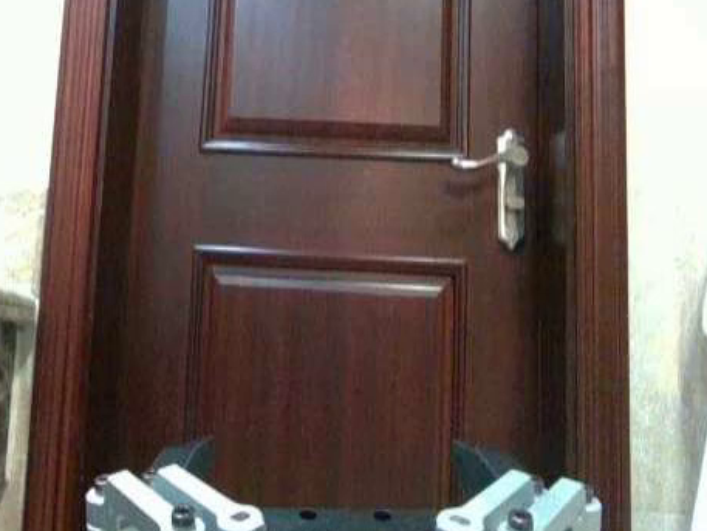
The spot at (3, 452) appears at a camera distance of 66.3 cm.
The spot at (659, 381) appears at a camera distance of 73.4 cm.
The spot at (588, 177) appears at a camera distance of 75.0 cm.
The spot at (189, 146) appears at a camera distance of 84.6 cm.
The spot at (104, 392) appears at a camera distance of 74.5 cm.
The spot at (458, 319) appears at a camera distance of 83.5 cm.
